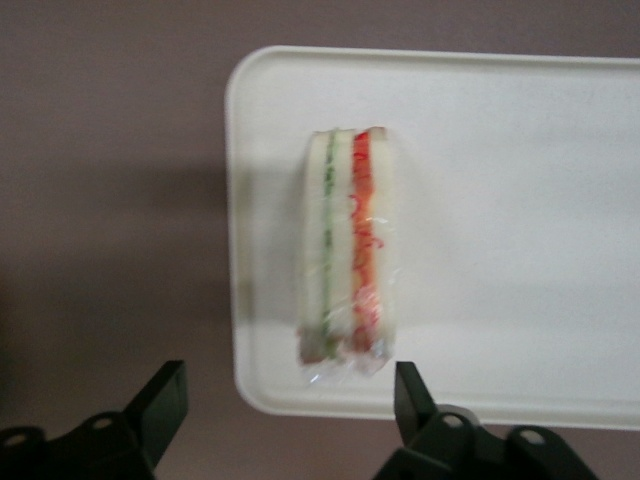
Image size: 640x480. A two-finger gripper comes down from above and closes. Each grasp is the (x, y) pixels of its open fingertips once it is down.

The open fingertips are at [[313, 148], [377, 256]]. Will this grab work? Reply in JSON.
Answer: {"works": false, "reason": "finger_hits_object"}

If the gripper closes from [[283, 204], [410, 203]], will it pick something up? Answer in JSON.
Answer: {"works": true}

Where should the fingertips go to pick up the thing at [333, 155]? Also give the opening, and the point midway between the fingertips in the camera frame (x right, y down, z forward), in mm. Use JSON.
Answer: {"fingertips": [[280, 272], [408, 314]], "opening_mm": 72, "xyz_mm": [12, 26, 207]}

